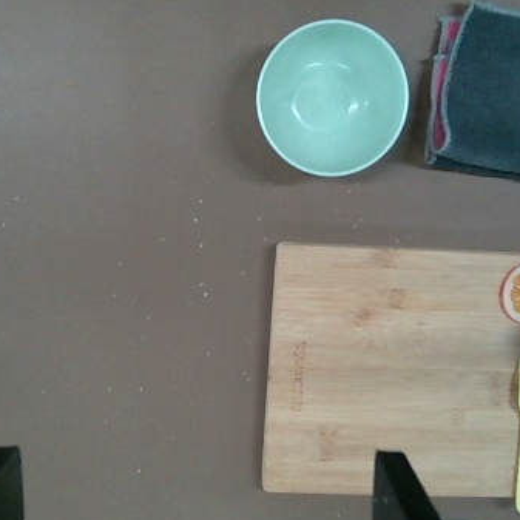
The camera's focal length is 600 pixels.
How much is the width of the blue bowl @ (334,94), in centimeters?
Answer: 11.9 centimeters.
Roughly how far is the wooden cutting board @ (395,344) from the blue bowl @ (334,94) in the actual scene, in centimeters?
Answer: 23.0 centimeters.
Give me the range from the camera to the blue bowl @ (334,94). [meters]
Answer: 0.505 meters.
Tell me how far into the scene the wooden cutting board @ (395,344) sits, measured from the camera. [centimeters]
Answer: 54.6 centimeters.
